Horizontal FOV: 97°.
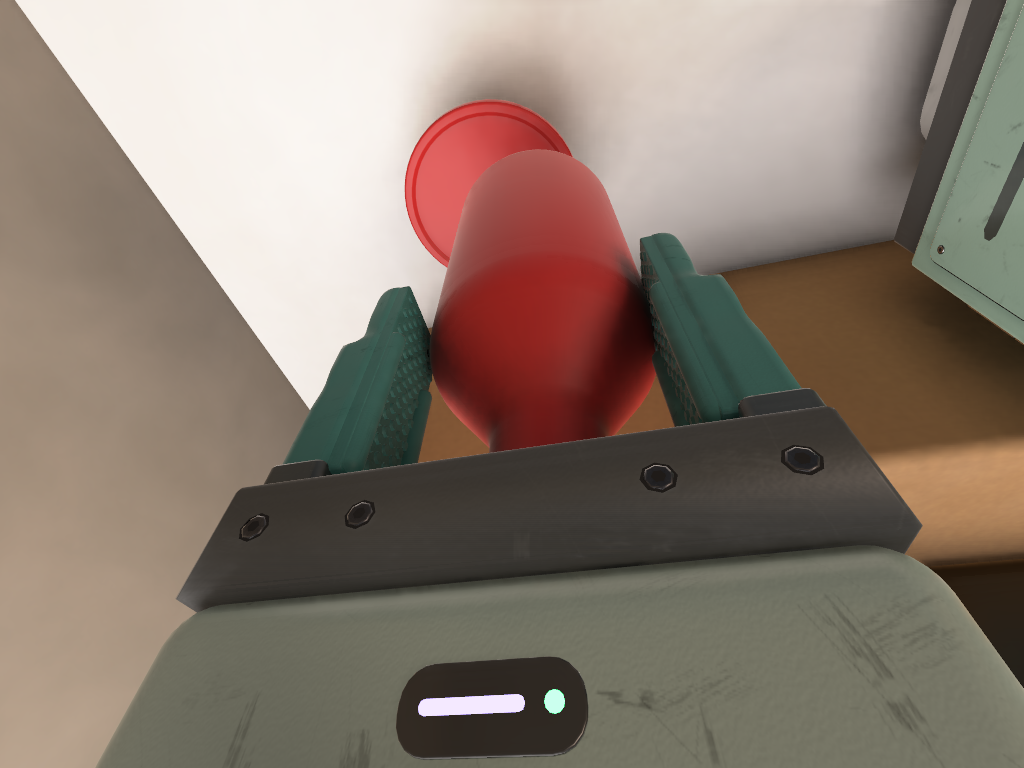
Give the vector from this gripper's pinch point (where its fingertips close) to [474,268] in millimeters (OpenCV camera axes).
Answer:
(-17, -6, -16)

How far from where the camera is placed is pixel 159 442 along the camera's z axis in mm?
992

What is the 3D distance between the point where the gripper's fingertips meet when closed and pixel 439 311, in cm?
3.1

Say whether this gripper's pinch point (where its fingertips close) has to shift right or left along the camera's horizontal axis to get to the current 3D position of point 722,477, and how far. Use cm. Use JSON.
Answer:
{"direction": "right", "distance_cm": 2.1}

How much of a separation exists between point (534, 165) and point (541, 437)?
0.13 metres

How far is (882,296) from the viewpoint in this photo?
12.95 inches

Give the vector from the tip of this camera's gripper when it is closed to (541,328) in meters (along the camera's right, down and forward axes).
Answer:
(0.002, 0.013, -0.032)

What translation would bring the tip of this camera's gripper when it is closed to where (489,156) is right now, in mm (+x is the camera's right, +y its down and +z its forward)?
(-19, -112, 128)

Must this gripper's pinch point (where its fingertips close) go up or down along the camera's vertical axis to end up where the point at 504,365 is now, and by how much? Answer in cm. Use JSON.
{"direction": "down", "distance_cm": 2.3}

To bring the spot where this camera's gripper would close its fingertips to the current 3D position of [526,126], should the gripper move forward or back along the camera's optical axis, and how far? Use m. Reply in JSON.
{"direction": "forward", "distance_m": 0.117}

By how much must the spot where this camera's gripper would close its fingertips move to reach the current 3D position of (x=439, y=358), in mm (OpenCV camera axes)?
(-28, 20, -12)

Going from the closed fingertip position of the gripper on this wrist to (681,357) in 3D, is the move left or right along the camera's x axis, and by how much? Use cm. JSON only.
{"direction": "right", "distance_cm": 3.0}

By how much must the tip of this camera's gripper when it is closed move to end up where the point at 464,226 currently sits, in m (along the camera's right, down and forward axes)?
(-0.024, -0.033, 0.025)

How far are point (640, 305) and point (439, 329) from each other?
0.195 feet

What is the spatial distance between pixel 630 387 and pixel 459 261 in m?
0.07

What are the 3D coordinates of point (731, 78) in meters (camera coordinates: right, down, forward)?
(0.151, -0.210, 0.312)

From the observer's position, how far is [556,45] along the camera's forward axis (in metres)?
0.30

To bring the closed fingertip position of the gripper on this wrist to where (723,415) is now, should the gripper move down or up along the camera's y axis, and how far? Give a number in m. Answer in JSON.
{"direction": "down", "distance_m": 0.033}

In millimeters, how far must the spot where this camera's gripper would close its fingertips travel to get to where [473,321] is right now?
31

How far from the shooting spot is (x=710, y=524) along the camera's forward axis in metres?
0.05
